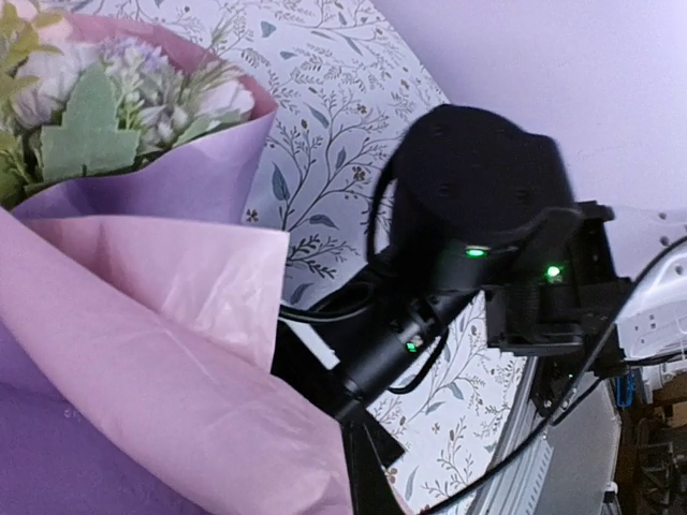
The image puts the surface at (x=493, y=199) at a depth of 0.11m.
Between the surface at (x=336, y=248) and the surface at (x=622, y=227), the distance is 0.21m.
The depth of the surface at (x=592, y=44) is 0.40m.
